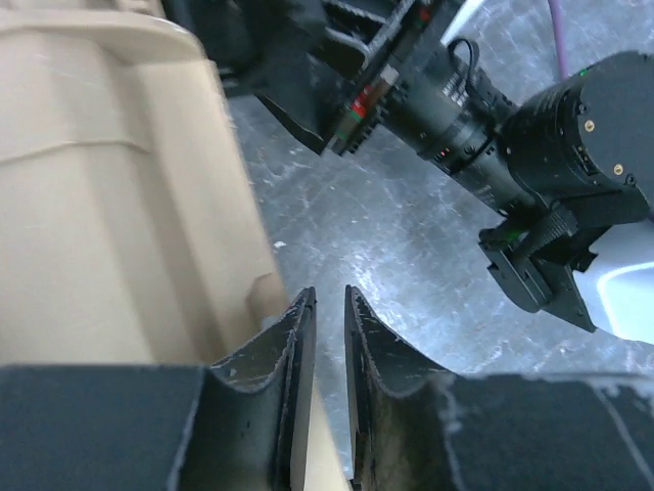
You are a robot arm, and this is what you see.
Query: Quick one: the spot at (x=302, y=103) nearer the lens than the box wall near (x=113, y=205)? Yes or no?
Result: no
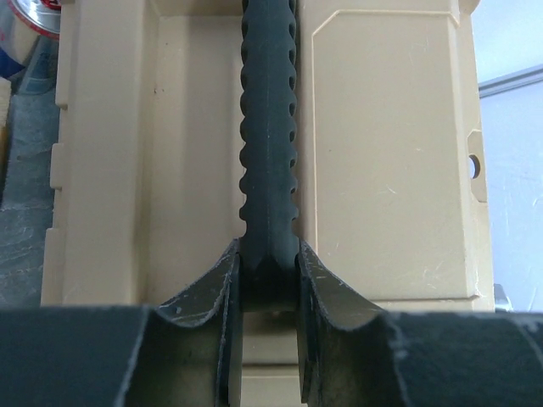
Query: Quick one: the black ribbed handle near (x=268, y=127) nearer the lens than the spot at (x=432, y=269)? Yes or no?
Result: yes
